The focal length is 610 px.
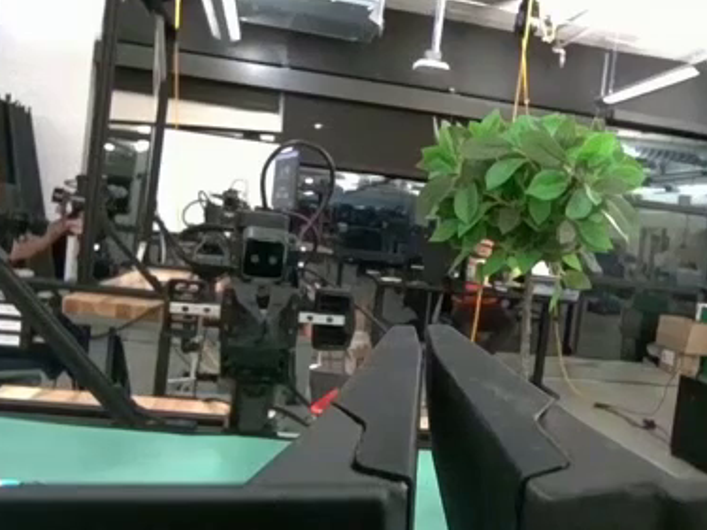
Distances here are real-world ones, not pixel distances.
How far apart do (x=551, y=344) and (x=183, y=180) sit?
3.181m

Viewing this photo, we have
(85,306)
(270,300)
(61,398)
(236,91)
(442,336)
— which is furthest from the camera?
(236,91)

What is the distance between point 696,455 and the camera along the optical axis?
3.147m

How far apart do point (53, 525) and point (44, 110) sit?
4159mm

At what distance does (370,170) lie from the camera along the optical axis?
4624 millimetres

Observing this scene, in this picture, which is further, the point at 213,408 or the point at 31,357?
the point at 31,357

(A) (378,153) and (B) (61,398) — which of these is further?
(A) (378,153)

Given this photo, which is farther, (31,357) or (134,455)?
(31,357)

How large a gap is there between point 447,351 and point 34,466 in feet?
2.093

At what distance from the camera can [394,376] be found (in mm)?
84

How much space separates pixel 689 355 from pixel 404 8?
11.223 feet

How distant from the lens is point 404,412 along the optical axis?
0.239 feet

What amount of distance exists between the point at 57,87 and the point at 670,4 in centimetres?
412.2

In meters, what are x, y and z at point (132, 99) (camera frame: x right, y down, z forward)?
(-1.256, -0.949, 3.520)

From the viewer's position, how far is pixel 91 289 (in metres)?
1.744

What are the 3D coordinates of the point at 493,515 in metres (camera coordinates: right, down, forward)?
(0.015, 0.027, 0.067)

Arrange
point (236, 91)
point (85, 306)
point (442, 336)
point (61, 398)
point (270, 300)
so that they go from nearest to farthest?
point (442, 336)
point (270, 300)
point (61, 398)
point (85, 306)
point (236, 91)

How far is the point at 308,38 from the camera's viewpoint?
4.549 meters

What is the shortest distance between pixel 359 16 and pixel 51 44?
197.0cm

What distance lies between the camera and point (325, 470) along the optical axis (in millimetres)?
61

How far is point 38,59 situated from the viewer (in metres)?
3.654

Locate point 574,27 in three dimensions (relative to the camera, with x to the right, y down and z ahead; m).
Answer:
(1.739, -1.872, 4.727)

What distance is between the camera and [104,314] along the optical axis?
1.662m
